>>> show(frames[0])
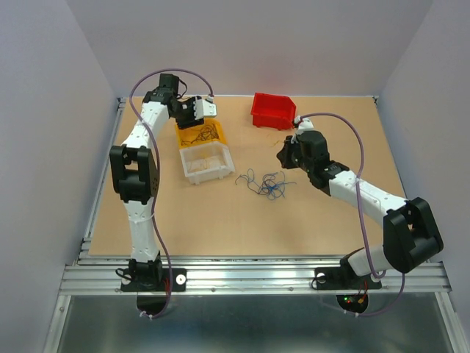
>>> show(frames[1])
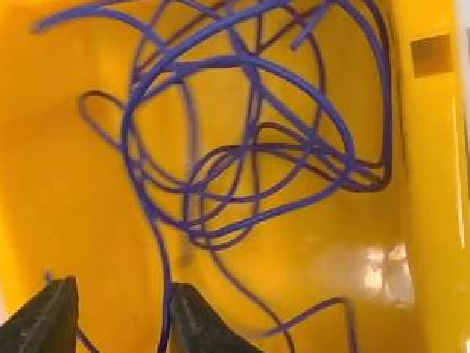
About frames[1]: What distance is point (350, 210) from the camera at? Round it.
It's about 21 centimeters away.
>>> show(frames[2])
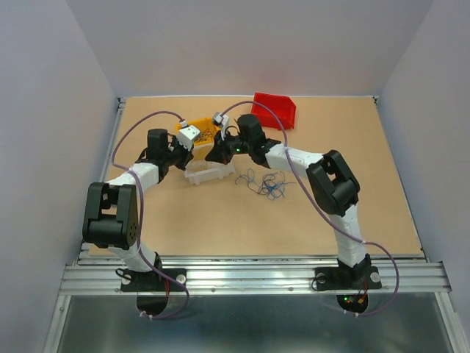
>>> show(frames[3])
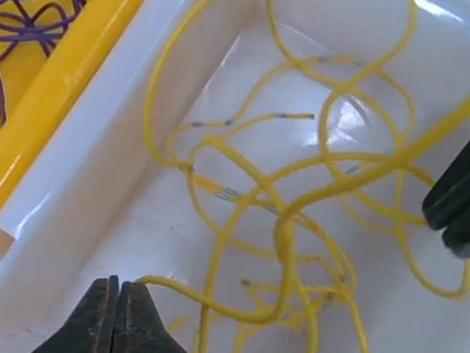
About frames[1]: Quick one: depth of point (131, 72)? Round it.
Looks like 21 centimeters.
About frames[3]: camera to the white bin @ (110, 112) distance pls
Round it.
It's 15 centimeters away.
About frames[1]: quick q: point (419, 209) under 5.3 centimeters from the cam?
No
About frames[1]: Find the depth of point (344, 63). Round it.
Maybe 20 centimeters.
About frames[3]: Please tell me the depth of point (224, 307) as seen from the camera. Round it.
21 centimeters.
